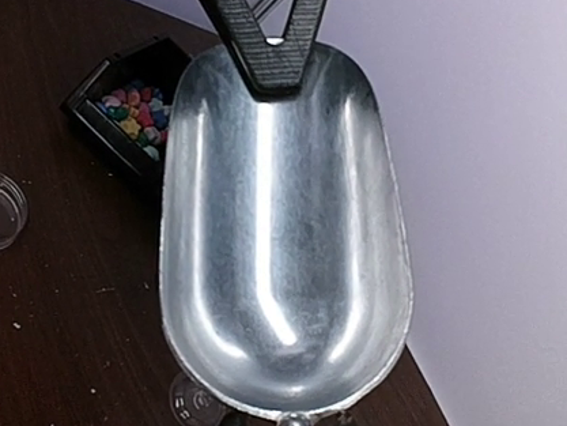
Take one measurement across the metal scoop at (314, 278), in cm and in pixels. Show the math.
True size ≈ 6.1 cm
Edge pixels: (161, 278), (409, 278)
Size in pixels = 409 − 161 = 248 px
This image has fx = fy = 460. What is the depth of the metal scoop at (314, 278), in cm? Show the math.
Distance = focal length × true size / size in pixels = 460 × 6.1 / 248 = 11.3 cm
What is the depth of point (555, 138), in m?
0.583
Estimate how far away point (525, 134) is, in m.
0.611
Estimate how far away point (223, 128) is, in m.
0.138
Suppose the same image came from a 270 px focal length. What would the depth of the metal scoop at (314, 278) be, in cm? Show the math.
Distance = focal length × true size / size in pixels = 270 × 6.1 / 248 = 6.6 cm
